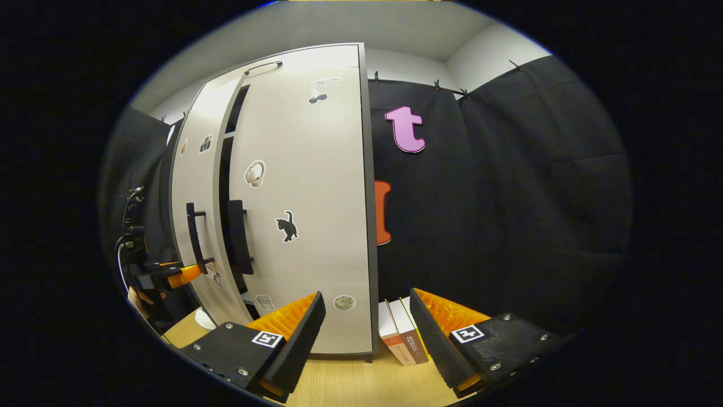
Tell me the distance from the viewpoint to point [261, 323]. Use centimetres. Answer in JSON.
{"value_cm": 8}
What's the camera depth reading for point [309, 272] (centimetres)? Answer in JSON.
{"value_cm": 29}
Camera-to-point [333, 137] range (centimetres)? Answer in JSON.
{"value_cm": 29}
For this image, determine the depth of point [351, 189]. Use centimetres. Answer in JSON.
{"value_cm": 30}
